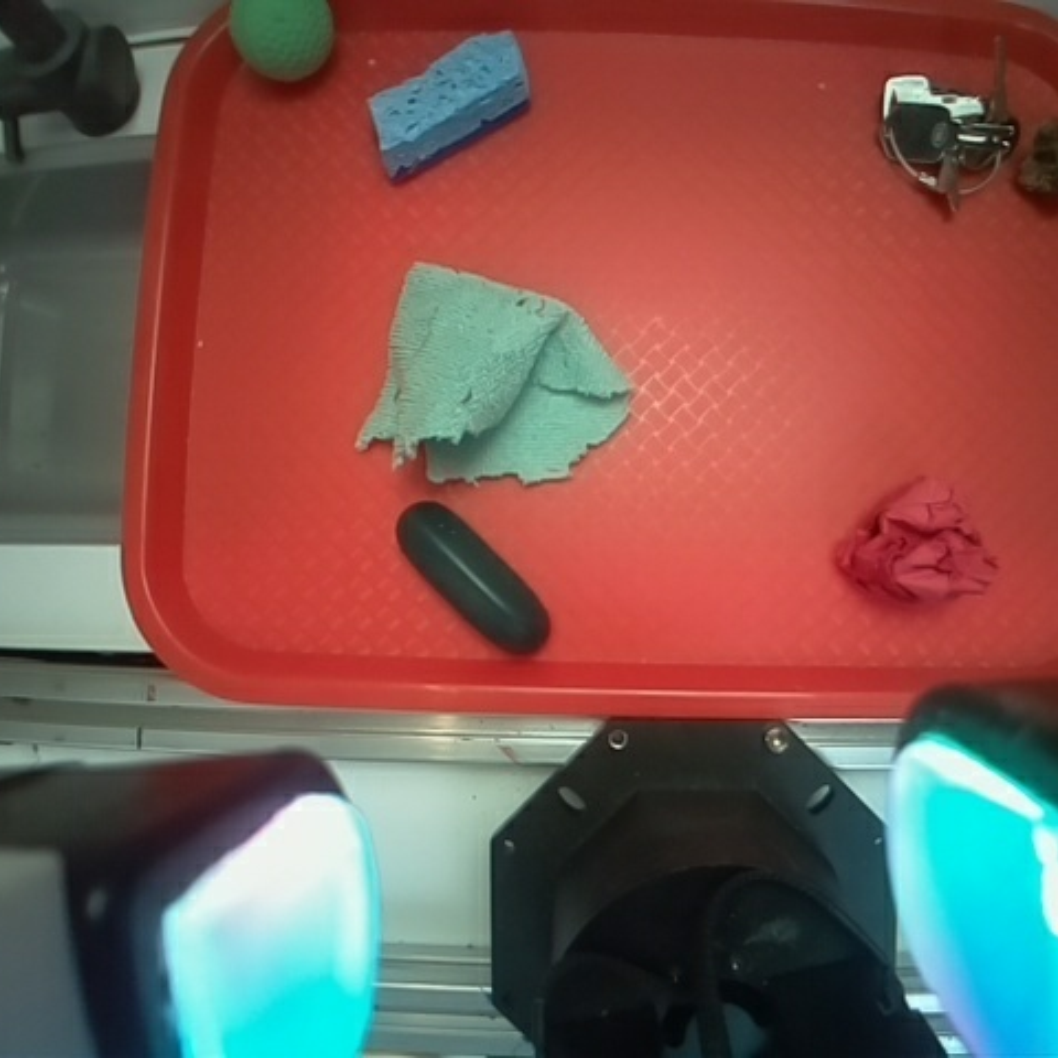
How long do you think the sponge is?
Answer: 6.5 centimetres, roughly.
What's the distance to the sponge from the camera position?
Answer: I'd estimate 27.8 centimetres.
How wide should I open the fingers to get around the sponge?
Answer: 3.0 centimetres or so.
